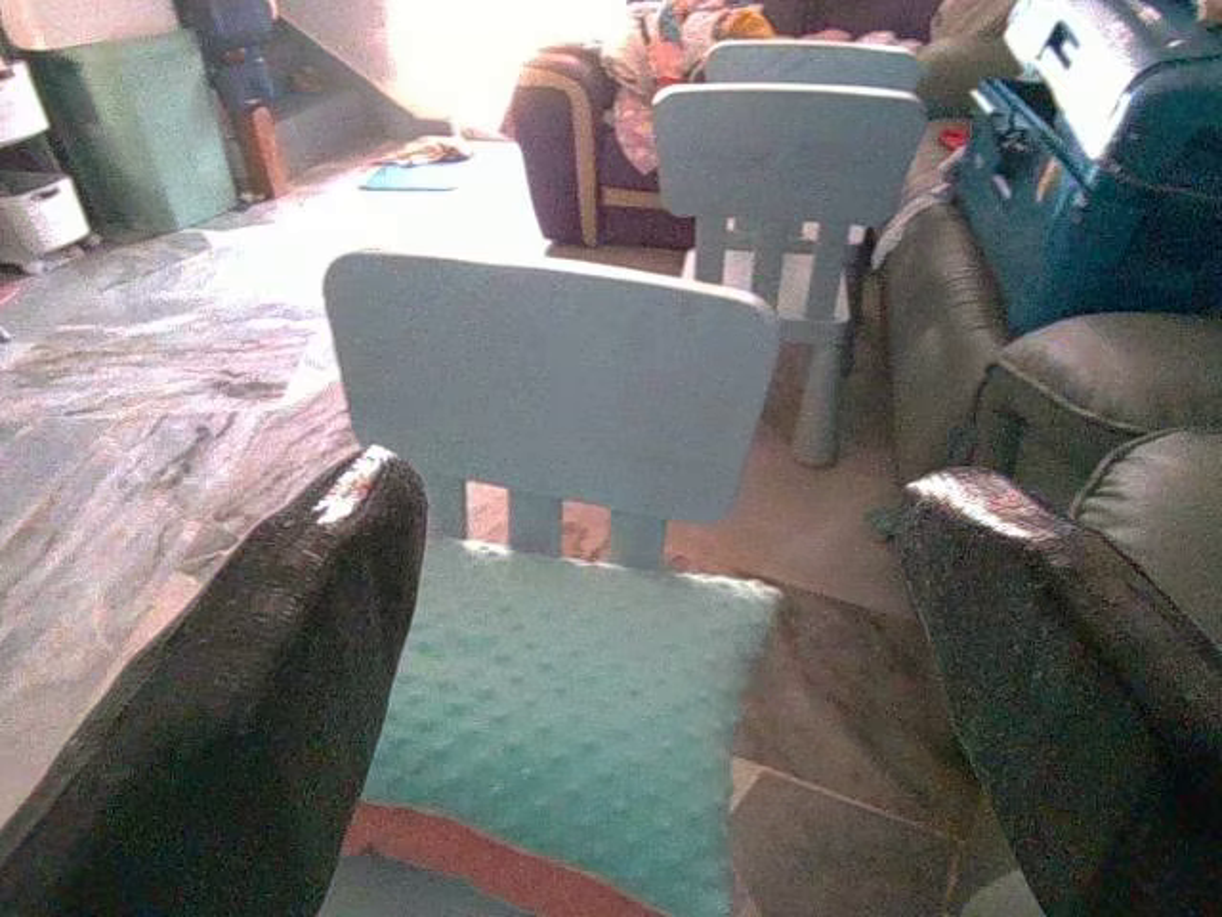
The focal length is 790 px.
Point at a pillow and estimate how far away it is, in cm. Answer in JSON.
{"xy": [566, 717], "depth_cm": 48.6}
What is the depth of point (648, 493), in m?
0.634
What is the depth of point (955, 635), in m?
0.089
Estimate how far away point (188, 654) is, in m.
0.061
